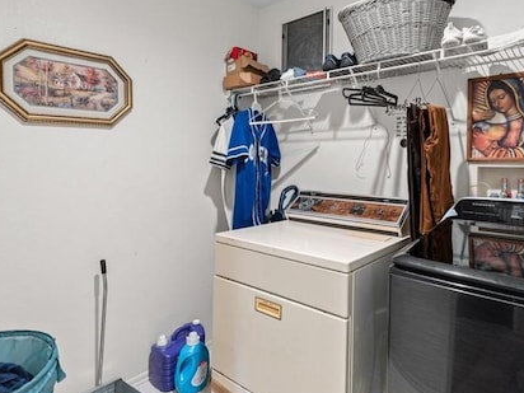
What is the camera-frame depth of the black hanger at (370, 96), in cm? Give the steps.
Edges: (341, 94), (398, 97)
True size across the line of sight ≈ 29.4 cm
Apparent size = √((398 − 341)² + (97 − 94)²) = 57 px
Focal length ≈ 330 px
Distance = focal length × true size / apparent size = 330 × 29.4 / 57 = 170.2 cm
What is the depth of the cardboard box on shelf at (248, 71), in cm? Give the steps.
Edges: (223, 77), (268, 68)
True size across the line of sight ≈ 32.2 cm
Apparent size = √((268 − 223)² + (77 − 68)²) = 46 px
Distance = focal length × true size / apparent size = 330 × 32.2 / 46 = 231.0 cm
